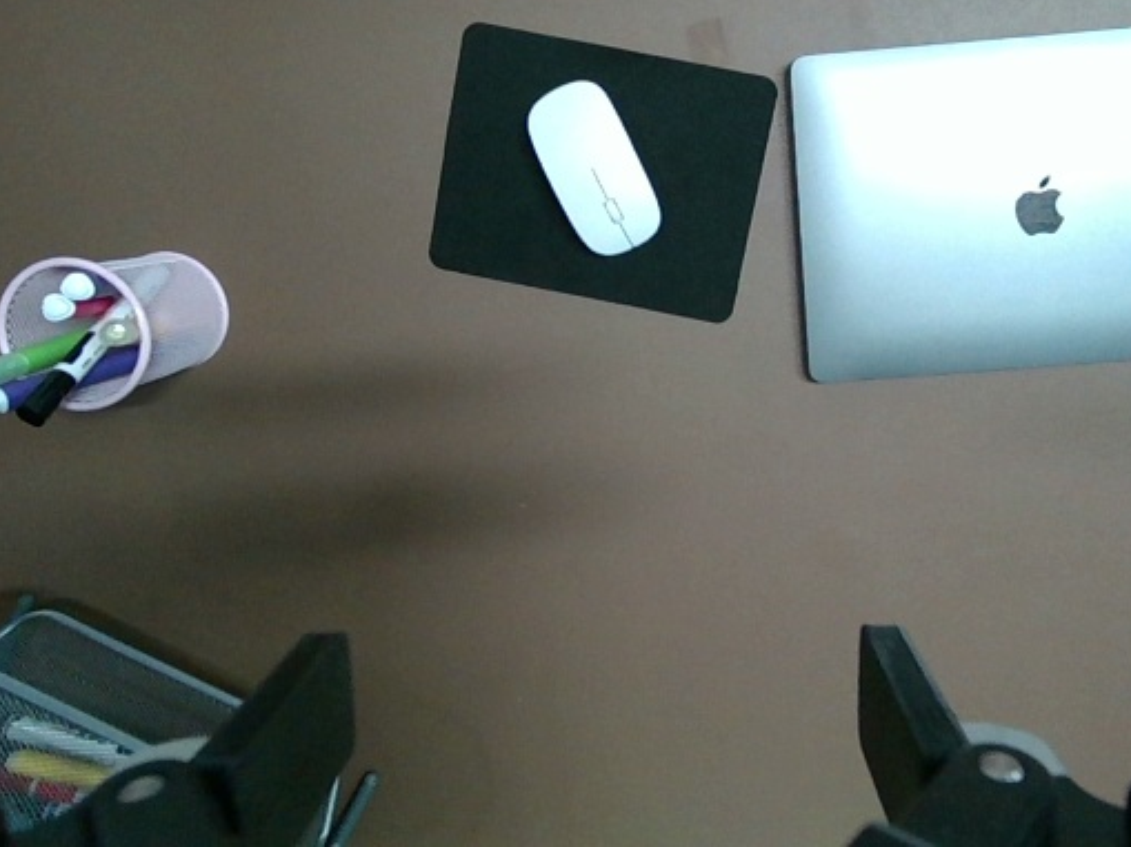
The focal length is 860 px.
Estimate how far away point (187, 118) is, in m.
0.56
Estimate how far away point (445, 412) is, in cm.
58.8
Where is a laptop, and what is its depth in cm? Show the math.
Location: (1041, 201)
Opposite edges: (1030, 38), (1055, 362)
Size in the image = sqrt((1055 - 1030)^2 + (362 - 38)^2) = 325 px
True size ≈ 20.7 cm
Distance from the camera = focal length * true size / size in the image = 860 * 20.7 / 325 = 54.8 cm
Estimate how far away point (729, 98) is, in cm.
55.0
